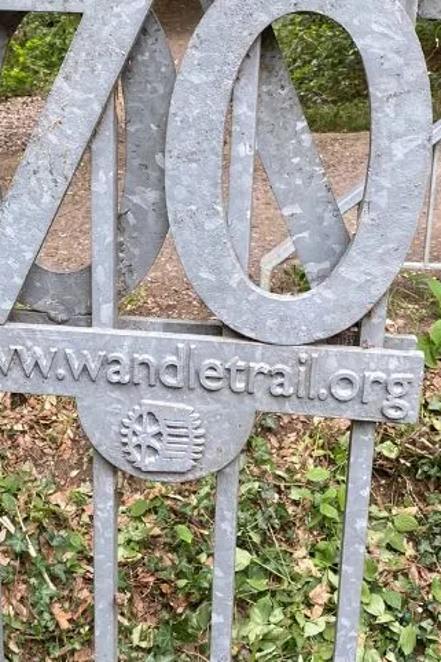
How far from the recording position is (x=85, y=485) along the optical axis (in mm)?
4048

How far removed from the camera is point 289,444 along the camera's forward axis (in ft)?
13.8

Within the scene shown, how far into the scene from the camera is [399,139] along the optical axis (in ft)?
3.98

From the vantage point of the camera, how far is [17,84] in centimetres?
1017

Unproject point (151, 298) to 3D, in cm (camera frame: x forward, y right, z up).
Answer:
(485, -36, 17)

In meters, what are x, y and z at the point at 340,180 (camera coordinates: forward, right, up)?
(6.61, 0.83, 1.06)

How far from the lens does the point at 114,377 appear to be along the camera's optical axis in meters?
1.36

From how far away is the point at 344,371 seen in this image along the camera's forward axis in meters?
1.34

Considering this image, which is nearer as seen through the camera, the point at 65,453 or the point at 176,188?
the point at 176,188

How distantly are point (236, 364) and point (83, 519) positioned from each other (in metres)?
2.73

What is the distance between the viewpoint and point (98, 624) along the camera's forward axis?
150 centimetres

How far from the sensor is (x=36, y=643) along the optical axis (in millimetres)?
3552

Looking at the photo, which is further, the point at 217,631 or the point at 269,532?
the point at 269,532

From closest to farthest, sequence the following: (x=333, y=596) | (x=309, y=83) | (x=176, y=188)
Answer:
1. (x=176, y=188)
2. (x=333, y=596)
3. (x=309, y=83)

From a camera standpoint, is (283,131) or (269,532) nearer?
(283,131)

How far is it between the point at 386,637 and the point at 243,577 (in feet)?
1.83

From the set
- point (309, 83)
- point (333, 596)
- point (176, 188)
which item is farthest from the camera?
point (309, 83)

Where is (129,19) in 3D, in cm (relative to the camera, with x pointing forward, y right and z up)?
(117, -11, 40)

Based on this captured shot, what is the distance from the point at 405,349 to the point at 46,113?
60cm

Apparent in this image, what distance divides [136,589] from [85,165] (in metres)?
3.01

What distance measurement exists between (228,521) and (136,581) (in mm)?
2419

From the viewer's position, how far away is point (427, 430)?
420 cm

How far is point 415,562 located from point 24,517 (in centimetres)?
157
